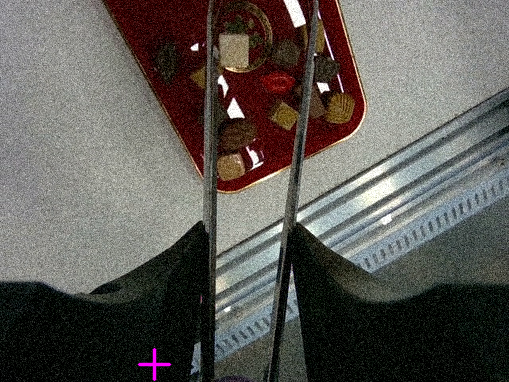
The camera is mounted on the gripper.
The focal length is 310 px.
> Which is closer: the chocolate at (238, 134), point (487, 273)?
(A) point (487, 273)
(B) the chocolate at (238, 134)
B
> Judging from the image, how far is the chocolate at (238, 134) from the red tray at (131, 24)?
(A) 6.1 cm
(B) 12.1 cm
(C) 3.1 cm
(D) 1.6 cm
B
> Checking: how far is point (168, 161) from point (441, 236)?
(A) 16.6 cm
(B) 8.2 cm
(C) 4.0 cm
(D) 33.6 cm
D
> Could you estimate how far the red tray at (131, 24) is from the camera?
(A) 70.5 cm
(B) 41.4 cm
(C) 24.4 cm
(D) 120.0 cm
C
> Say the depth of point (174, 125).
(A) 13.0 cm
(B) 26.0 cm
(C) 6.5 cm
B
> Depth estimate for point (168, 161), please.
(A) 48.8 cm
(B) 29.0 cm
B
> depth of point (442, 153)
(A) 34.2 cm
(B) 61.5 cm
A
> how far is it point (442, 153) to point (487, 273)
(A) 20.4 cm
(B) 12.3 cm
A
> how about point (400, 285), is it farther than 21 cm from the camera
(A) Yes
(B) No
A
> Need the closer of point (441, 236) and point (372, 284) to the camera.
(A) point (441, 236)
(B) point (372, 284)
B
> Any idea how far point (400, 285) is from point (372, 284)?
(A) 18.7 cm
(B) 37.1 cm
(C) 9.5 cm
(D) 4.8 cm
B
